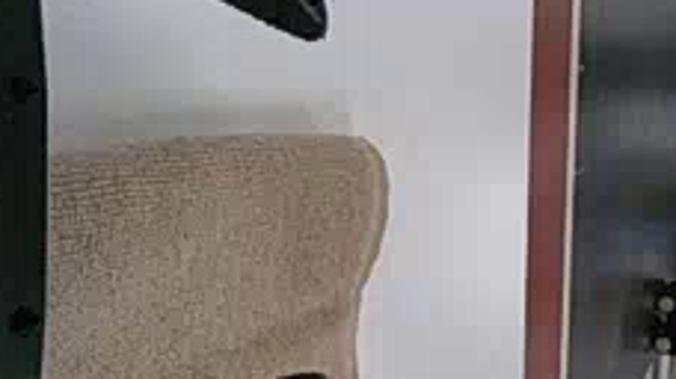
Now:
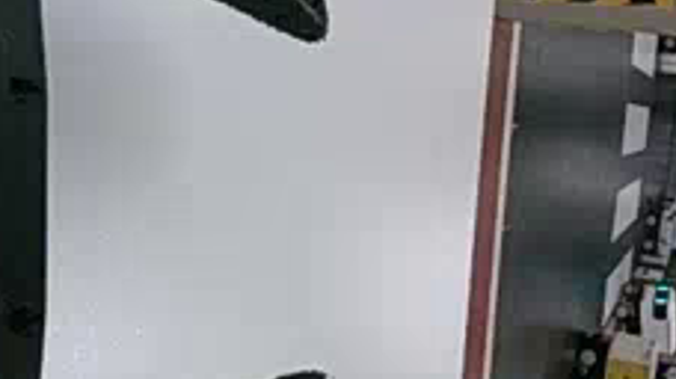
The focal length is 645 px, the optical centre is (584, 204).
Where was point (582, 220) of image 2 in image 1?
[654, 172]
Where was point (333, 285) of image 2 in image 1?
[379, 114]
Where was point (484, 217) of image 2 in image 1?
[555, 162]
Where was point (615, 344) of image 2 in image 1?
out of view
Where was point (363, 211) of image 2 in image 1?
[407, 43]
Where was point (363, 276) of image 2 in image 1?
[412, 115]
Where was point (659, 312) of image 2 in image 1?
out of view
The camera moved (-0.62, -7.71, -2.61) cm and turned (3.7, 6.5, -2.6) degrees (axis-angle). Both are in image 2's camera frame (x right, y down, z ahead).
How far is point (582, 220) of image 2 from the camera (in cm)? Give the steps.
Match in image 1: (654, 172)
Lens distortion: small
With the camera's turn undone = (654, 172) rotated by (-3.7, -6.5, 2.6) degrees = (581, 215)
Disparity in y = 215 - 220 = -5 px, too small to triangulate
Estimated depth ~ 526.6 cm
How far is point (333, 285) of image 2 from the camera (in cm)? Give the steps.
Match in image 1: (379, 114)
Lens distortion: small
With the camera's turn undone = (379, 114) rotated by (-3.7, -6.5, 2.6) degrees = (301, 142)
Disparity in y = 142 - 285 = -143 px
Pixels from centre = 142 - 204 = -62 px
Depth = (focal length * move down - pixels from centre * move ahead) / disparity = (645 * (-7.71) - (-62) * (-2.61)) / (-143) = (-4972.95 - 161.82) / (-143) = -5134.77 / (-143) = 35.9 cm
